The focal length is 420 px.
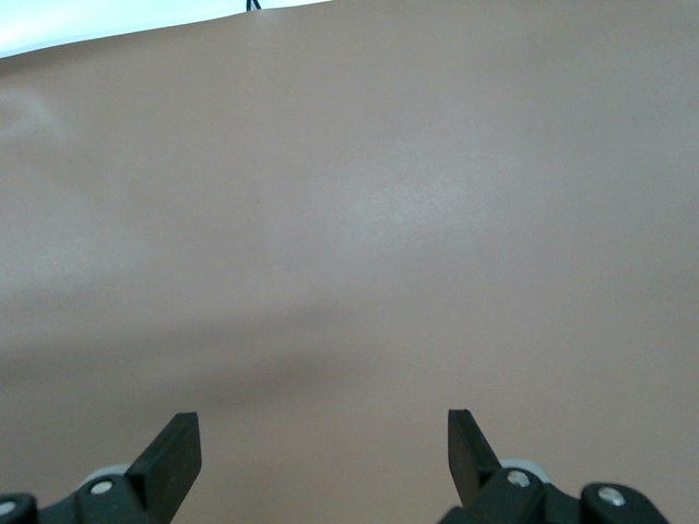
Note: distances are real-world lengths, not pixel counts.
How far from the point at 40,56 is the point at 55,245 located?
0.284 meters

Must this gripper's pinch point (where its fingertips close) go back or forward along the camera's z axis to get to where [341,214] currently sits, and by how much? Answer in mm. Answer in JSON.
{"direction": "forward", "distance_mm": 480}

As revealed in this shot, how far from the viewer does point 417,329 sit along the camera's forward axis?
2.142ft

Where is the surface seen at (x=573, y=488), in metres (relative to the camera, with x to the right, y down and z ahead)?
(0.352, 0.357, 0.665)

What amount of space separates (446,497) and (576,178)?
0.538m

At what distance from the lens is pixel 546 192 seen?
645 millimetres

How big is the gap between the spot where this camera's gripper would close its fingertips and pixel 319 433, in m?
0.538

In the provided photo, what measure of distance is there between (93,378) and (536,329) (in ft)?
2.271

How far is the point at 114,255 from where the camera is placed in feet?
2.107

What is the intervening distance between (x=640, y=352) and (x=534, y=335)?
17.1 centimetres

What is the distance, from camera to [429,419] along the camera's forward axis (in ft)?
2.165

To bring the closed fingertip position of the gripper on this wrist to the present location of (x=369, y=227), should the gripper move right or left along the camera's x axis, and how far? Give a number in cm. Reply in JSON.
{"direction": "right", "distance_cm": 3.7}

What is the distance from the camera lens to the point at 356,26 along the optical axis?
633mm

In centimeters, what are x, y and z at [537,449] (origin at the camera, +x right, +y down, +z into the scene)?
(29.3, 29.4, 66.3)

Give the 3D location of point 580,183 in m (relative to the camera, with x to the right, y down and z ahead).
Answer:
(0.350, -0.122, 0.644)

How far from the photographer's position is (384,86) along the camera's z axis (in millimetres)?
636

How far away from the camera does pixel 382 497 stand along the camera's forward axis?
665 millimetres

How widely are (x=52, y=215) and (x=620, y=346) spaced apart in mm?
901

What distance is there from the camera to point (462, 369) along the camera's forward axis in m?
0.657

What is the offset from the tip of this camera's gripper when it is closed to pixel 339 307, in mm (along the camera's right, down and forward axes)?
(-9, 7, 486)

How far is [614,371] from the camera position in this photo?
658 millimetres

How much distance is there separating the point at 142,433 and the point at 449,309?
515 mm
